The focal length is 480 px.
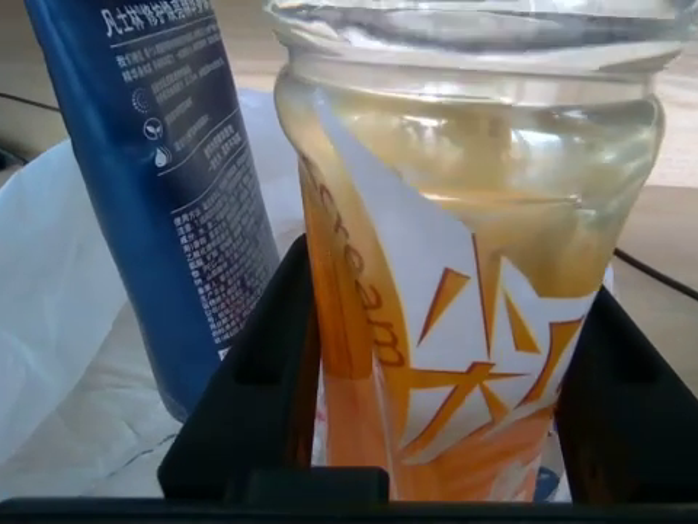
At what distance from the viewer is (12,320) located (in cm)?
18.8

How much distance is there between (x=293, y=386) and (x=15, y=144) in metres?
0.58

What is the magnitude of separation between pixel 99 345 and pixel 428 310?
21.4 centimetres

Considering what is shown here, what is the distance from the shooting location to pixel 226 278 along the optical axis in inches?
5.93

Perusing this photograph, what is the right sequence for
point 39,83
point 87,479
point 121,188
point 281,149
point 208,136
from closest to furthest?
point 121,188, point 208,136, point 87,479, point 281,149, point 39,83

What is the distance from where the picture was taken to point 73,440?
209 mm

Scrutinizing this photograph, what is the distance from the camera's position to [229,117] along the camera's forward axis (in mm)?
167

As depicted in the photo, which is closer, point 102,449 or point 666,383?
point 666,383

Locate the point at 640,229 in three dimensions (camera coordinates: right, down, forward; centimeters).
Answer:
(21.6, -2.4, 33.7)

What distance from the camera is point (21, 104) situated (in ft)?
1.67

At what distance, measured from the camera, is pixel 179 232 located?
0.13 metres

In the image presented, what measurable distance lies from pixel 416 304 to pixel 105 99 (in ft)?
0.28

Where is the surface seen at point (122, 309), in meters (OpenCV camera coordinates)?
(-0.114, 0.024, 0.254)

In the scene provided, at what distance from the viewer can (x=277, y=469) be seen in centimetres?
6.3

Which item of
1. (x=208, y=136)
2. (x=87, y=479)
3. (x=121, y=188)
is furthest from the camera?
(x=87, y=479)

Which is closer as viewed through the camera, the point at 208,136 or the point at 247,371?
the point at 247,371

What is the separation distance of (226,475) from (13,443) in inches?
6.66

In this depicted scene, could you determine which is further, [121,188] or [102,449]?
[102,449]

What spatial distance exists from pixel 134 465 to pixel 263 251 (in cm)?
10.5

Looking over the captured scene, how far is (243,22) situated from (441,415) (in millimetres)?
412

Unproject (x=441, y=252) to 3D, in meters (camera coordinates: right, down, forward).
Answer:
(0.014, -0.001, 0.070)

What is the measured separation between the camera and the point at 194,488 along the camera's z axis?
6.4cm

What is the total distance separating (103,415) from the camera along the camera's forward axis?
21.9 centimetres
